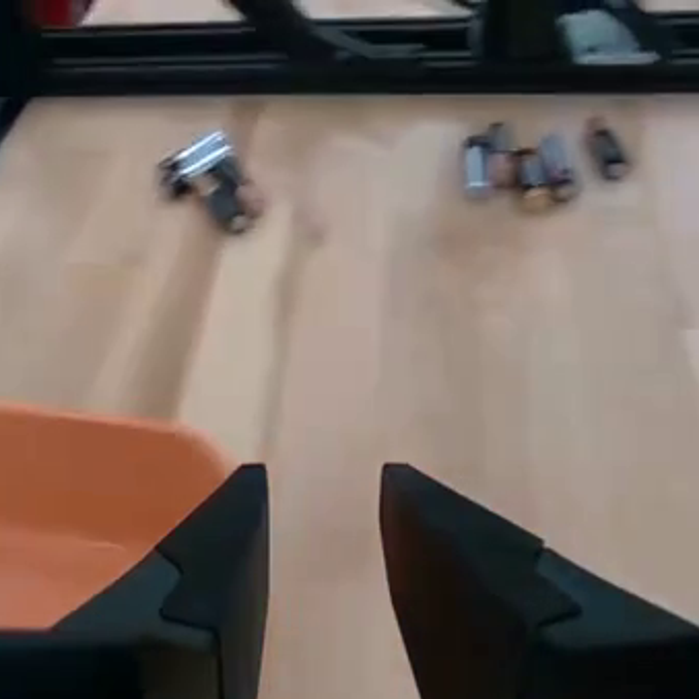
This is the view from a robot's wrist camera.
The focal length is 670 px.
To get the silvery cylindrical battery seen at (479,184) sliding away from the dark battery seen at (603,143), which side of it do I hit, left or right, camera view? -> Right
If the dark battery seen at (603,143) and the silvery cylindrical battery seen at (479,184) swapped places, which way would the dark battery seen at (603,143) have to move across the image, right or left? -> Left
